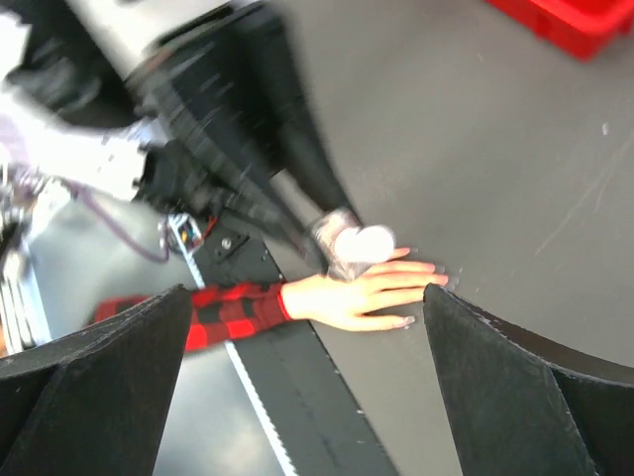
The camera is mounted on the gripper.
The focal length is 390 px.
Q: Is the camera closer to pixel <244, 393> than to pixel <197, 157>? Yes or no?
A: No
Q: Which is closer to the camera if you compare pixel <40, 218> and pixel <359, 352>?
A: Pixel <359, 352>
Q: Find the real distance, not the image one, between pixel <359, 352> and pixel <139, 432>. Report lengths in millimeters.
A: 395 mm
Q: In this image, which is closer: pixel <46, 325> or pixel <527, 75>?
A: Pixel <527, 75>
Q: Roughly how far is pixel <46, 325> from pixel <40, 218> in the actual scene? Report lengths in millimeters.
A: 235 mm
